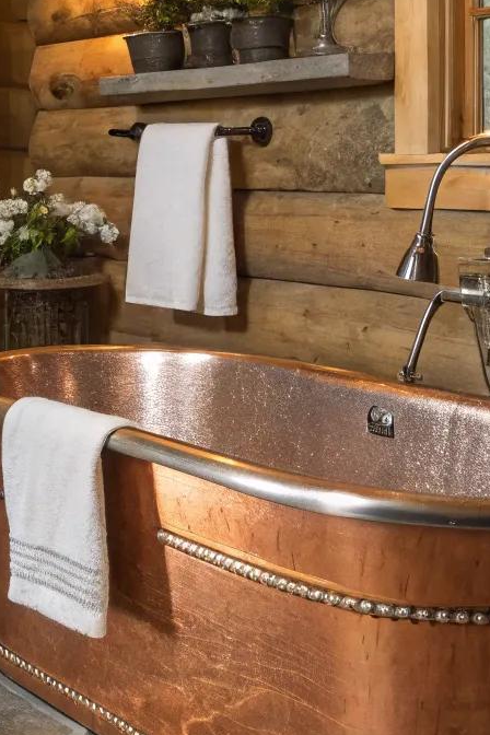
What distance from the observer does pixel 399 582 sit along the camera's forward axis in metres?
1.66

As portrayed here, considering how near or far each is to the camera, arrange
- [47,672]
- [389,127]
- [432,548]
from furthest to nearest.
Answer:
[389,127], [47,672], [432,548]

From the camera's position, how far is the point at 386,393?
2.42m

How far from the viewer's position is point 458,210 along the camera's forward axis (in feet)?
8.64

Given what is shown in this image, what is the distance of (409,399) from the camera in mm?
2372

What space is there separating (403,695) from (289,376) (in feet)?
3.34

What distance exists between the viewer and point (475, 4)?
2.68 meters

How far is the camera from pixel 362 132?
2854 mm

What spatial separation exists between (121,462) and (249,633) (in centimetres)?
34

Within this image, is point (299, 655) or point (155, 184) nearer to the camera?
point (299, 655)

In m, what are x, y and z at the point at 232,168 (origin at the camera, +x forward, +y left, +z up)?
(3.21, 0.03, 0.56)

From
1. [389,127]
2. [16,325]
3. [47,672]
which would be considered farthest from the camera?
[16,325]

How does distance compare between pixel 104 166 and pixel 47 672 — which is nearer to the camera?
pixel 47 672

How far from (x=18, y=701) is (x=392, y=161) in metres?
1.46

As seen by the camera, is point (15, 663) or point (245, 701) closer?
point (245, 701)

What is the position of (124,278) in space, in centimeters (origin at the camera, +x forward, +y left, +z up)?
(367, 39, 29)

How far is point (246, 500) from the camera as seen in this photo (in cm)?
179

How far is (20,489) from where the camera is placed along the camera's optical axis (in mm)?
2068

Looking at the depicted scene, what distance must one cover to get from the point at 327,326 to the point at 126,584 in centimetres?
116

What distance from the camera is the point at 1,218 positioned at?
3535mm

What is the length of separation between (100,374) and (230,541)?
1047 millimetres

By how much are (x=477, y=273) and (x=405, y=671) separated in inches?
39.2

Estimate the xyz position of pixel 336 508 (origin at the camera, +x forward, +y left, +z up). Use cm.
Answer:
(163, -12, -19)
